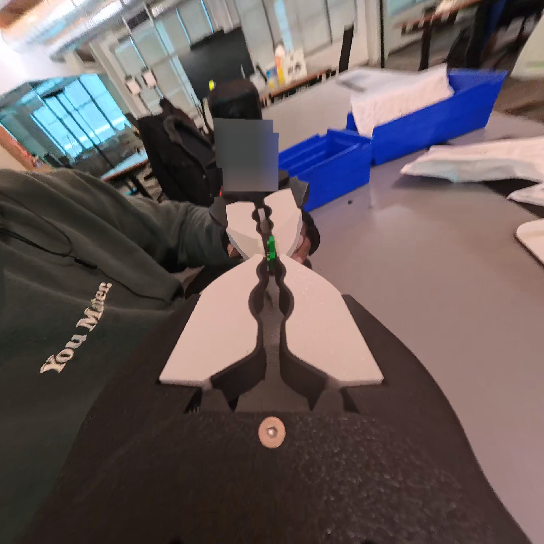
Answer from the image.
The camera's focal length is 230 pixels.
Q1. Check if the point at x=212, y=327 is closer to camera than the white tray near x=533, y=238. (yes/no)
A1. yes

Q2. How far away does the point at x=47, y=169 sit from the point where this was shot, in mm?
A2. about 4346 mm

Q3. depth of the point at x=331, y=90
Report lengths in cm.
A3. about 131.8 cm

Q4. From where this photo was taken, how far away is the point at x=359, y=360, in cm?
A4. about 6.9 cm

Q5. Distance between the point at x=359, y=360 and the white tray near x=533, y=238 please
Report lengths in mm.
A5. about 413 mm

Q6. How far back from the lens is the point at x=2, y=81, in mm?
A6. about 4162 mm

